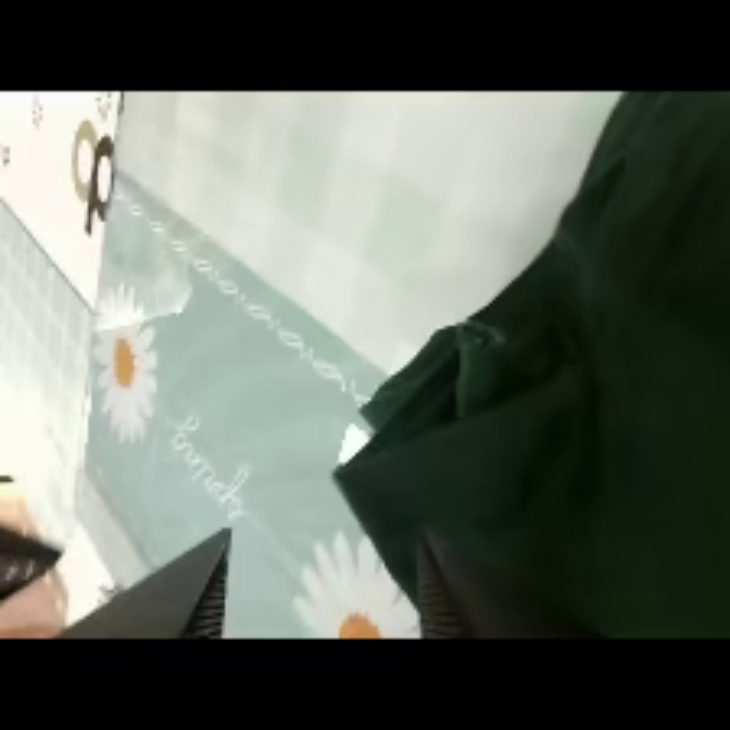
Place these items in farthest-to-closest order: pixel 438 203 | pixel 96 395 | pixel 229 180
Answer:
pixel 96 395 → pixel 229 180 → pixel 438 203

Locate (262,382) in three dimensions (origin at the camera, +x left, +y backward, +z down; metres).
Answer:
(0.031, -0.420, -0.013)

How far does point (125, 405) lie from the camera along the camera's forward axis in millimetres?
595

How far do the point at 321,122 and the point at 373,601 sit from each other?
22.9cm

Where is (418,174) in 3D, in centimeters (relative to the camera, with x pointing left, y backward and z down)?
(-4.1, -30.3, -9.4)

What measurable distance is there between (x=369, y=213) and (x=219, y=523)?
237mm

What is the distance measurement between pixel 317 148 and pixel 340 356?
0.100 metres

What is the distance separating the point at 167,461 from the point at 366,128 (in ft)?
0.969

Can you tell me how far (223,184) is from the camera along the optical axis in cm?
43.5

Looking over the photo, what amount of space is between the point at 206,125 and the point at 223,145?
0.024 m

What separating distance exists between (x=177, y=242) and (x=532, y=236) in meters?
0.288

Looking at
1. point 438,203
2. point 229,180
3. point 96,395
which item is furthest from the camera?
point 96,395

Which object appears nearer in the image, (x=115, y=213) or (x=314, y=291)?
(x=314, y=291)

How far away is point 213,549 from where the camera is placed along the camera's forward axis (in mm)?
178

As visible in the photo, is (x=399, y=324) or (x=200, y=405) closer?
(x=399, y=324)

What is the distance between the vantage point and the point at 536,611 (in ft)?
0.466

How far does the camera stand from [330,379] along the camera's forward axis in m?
0.365

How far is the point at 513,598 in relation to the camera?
0.487ft

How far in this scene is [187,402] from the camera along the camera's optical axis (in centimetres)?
50.2

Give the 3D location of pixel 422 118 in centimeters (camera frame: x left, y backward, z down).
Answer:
(-4.2, -29.9, -11.5)

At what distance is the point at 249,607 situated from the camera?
0.459 m

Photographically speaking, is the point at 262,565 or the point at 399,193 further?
the point at 262,565

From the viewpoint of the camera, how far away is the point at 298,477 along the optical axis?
398 mm
